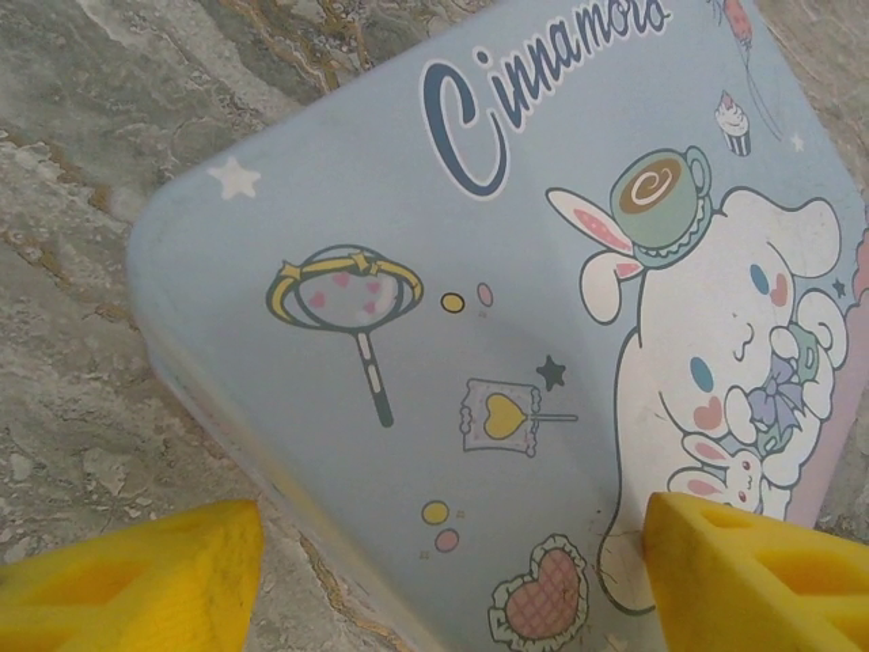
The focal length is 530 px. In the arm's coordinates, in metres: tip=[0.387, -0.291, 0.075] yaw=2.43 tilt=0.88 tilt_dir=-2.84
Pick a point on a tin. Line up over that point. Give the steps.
Tin: at (409, 204)
Where the gripper would land: (442, 523)
Gap right in the picture ≈ -0.018 m
Gap up in the picture ≈ 0.048 m
Picture right, in the arm's axes = (cos(yaw), sin(yaw)) = (cos(2.43), sin(2.43)) = (-0.757, 0.653)
Picture up, in the arm's axes = (-sin(yaw), cos(yaw)) = (-0.653, -0.757)
Move = gap right * picture right + gap up * picture up = -0.018 * (-0.757, 0.653) + 0.048 * (-0.653, -0.757) = (-0.018, -0.048) m
Goal = tip + move = (0.387, -0.291) + (-0.018, -0.048) = (0.369, -0.339) m
Distance to move = sqrt((-0.018)^2 + (-0.048)^2) = 0.051 m
Already lined up (within 0.02 m)? 0.051 >= 0.02, so no
